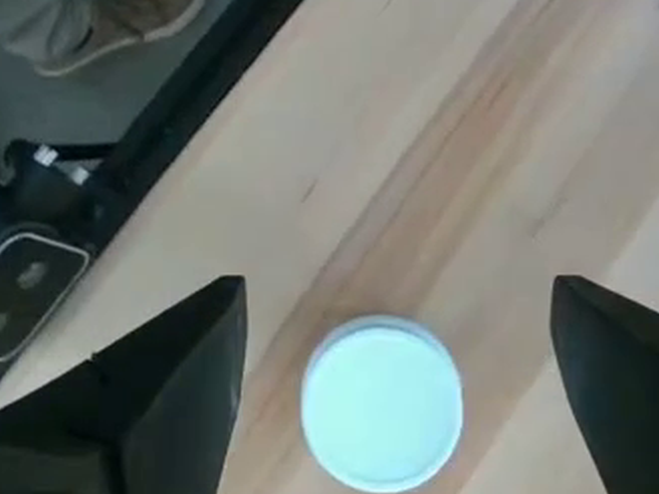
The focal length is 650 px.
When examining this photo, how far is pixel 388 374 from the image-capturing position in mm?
146

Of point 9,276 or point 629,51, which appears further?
point 629,51

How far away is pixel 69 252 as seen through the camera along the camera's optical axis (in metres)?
0.200

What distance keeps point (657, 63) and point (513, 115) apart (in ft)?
0.179

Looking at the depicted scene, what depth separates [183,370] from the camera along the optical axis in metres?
0.079

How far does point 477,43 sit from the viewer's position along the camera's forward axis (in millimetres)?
225

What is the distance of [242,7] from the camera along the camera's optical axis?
232mm

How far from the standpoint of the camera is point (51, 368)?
22.0cm

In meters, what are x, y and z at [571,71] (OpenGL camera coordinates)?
(0.085, 0.061, -0.221)

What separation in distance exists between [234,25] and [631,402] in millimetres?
194

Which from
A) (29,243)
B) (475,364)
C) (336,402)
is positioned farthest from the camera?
(475,364)

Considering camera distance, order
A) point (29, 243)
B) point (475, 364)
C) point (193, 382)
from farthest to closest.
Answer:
point (475, 364)
point (29, 243)
point (193, 382)

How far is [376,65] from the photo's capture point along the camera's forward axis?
22.6 cm

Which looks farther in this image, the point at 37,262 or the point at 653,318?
the point at 37,262

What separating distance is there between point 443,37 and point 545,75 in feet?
0.125

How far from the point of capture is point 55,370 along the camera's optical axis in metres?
0.220

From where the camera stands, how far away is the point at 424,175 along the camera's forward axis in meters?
0.221

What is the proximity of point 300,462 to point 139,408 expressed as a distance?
15.3 centimetres

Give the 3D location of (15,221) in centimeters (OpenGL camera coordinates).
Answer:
(-8.4, 0.7, -17.8)

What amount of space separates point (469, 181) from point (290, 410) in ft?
0.314

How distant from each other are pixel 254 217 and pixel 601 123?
123mm

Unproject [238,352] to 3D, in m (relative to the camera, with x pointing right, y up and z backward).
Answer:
(-0.014, -0.016, -0.104)

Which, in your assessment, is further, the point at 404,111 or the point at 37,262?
the point at 404,111
